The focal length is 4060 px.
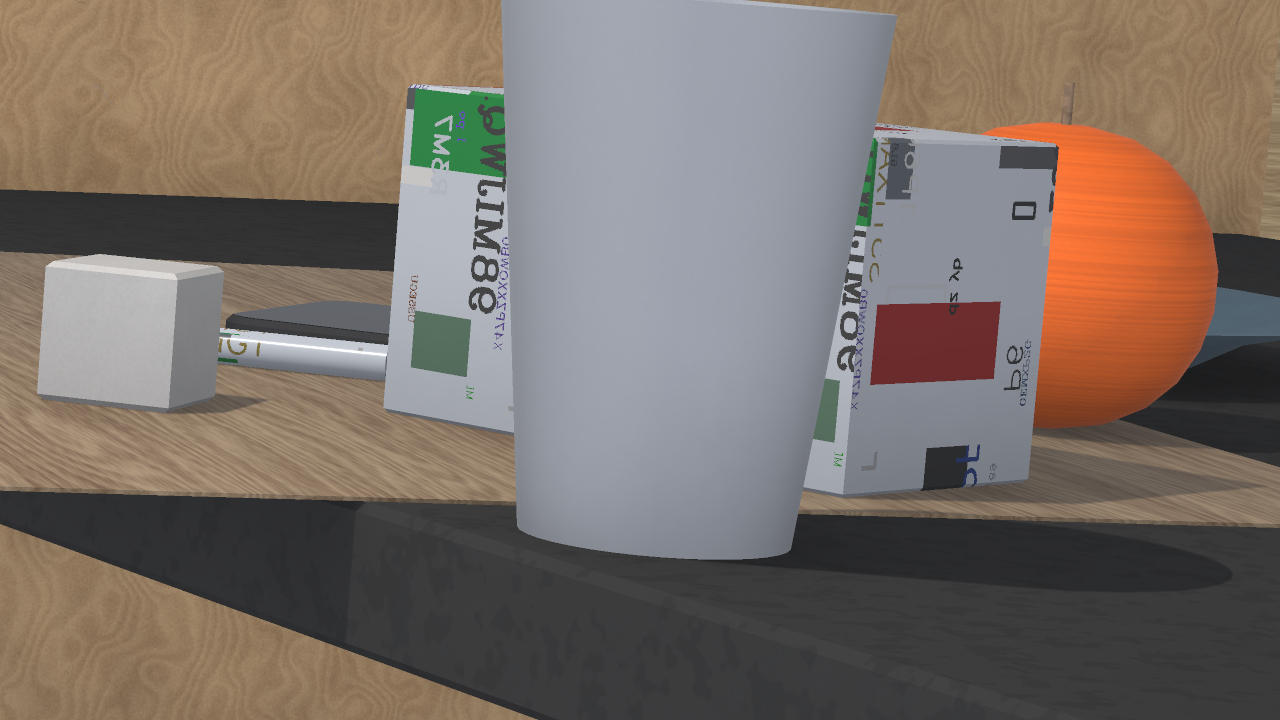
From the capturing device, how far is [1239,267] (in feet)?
5.35

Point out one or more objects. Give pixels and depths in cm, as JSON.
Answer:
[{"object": "block", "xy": [130, 332], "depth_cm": 86.8}]

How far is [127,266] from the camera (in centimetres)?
87.4

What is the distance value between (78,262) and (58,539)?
0.196 feet

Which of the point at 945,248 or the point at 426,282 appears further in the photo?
the point at 426,282

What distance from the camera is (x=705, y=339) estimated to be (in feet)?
2.36

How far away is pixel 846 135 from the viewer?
727 mm

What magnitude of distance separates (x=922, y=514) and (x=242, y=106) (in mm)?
779

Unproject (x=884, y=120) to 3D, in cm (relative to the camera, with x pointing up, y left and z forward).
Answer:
(10.2, -10.4, 173.0)

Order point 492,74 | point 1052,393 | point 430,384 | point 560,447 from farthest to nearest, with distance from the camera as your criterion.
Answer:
point 492,74 → point 1052,393 → point 430,384 → point 560,447

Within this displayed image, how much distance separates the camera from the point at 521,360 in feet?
2.42

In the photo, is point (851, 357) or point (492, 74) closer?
point (851, 357)

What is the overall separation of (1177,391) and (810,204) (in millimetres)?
402

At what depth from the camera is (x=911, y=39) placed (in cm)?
173.3

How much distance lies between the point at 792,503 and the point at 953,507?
8.8 cm

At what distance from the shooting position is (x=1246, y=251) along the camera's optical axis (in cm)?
173.6

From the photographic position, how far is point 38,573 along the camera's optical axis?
152.5 centimetres

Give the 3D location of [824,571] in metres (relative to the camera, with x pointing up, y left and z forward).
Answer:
(-0.038, -0.033, 0.727)
